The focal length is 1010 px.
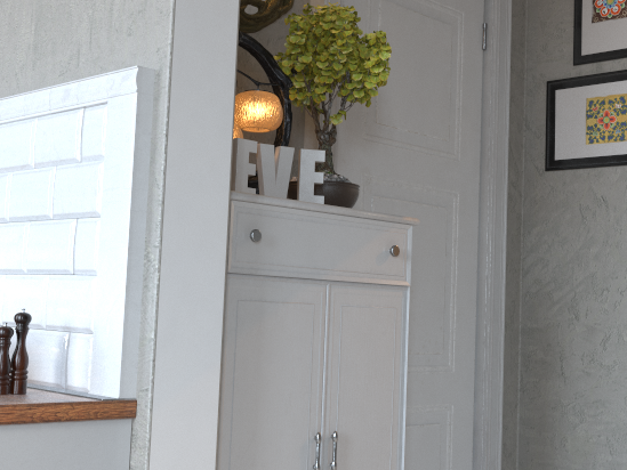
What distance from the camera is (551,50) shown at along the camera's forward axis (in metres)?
3.69

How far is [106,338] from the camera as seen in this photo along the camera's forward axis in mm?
2007

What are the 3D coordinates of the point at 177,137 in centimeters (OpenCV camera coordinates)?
(-27, -20, 202)

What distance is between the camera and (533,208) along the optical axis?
12.1 ft

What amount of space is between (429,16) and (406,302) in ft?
3.87

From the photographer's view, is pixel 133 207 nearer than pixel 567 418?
Yes

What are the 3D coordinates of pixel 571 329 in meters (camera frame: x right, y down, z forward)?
(0.89, 0.33, 3.54)

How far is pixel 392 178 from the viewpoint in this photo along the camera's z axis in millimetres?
3170

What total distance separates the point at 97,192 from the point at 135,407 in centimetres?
45

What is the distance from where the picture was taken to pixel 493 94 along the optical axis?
3522mm

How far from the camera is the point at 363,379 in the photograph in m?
2.46

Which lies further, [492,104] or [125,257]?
[492,104]

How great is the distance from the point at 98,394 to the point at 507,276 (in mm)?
1991

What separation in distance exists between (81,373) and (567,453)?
2.04m

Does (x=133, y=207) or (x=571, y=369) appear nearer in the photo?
(x=133, y=207)

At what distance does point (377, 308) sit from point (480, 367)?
1.08 metres

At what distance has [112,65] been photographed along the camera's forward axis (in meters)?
2.15

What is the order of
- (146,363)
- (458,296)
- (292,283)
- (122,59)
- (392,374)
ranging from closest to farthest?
(146,363) → (122,59) → (292,283) → (392,374) → (458,296)

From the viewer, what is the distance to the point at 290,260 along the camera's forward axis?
2290 millimetres

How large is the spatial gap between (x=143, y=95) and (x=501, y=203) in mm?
1822

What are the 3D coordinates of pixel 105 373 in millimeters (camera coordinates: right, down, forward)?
(-411, 274, 1999)

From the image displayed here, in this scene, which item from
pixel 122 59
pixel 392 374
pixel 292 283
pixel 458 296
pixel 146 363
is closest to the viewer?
pixel 146 363

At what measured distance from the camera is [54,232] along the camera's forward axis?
85.6 inches
